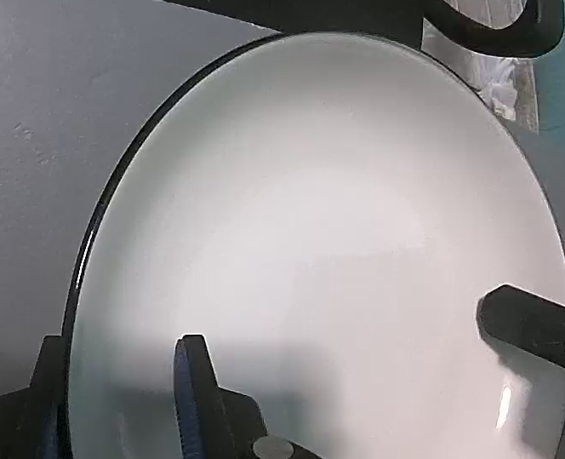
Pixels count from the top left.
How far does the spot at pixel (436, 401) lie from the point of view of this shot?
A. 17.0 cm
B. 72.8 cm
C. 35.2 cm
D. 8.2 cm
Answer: A. 17.0 cm
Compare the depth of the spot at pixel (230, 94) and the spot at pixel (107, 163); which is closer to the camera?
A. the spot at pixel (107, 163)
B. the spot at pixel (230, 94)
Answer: B. the spot at pixel (230, 94)
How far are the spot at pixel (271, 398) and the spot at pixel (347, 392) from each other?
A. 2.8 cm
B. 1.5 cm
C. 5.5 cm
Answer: A. 2.8 cm
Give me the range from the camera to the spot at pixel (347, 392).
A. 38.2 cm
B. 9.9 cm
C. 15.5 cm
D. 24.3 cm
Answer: C. 15.5 cm
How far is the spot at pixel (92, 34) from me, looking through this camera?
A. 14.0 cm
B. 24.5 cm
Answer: A. 14.0 cm
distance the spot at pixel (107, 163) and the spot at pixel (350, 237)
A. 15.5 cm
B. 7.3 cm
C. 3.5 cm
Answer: B. 7.3 cm
